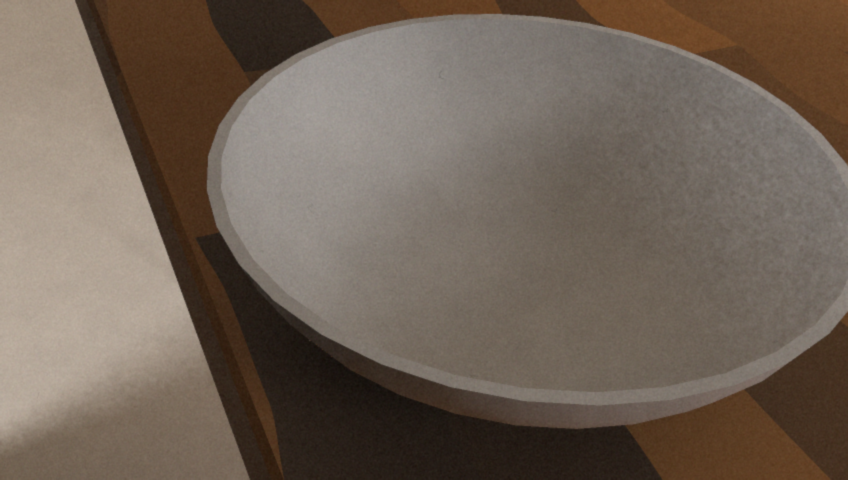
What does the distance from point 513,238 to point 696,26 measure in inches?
6.30

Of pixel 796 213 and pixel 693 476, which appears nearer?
pixel 693 476

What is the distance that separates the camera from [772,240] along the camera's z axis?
238mm

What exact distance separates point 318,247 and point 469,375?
5.1 centimetres

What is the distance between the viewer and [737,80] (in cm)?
26.0

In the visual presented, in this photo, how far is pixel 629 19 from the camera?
374mm

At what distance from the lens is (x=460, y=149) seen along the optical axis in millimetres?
280

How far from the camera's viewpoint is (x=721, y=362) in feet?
0.691

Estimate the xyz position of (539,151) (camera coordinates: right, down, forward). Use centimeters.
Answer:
(3.3, -2.5, 28.1)

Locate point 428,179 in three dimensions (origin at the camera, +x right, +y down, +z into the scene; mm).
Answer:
(1, -17, 274)

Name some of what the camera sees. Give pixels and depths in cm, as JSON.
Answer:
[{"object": "bowl", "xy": [534, 217], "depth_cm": 26.7}]

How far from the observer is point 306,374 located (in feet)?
0.731

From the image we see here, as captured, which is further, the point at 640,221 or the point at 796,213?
the point at 640,221

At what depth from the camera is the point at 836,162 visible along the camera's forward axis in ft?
0.759

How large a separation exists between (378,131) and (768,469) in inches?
5.21

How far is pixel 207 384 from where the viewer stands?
132.3cm

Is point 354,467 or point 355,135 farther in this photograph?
point 355,135

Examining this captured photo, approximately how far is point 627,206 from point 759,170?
0.118 feet
